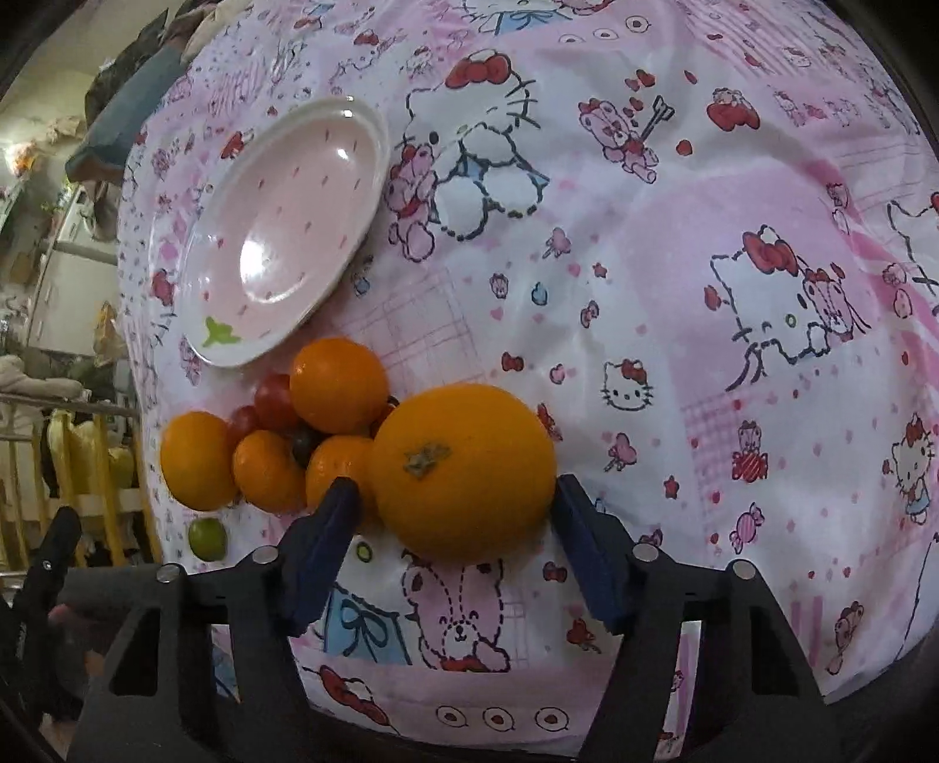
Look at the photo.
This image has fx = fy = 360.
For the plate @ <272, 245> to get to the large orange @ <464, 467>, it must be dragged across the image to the right.
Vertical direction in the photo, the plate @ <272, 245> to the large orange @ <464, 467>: down.
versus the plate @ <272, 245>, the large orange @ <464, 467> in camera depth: closer
